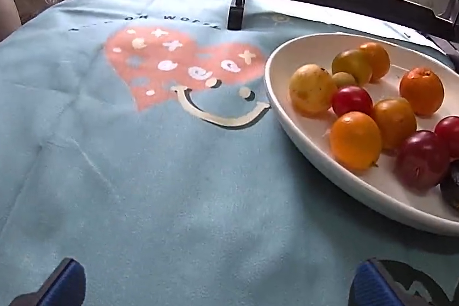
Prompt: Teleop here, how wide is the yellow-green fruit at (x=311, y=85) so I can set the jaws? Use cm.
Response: 3.5 cm.

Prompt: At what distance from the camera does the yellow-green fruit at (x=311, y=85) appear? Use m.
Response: 0.237 m.

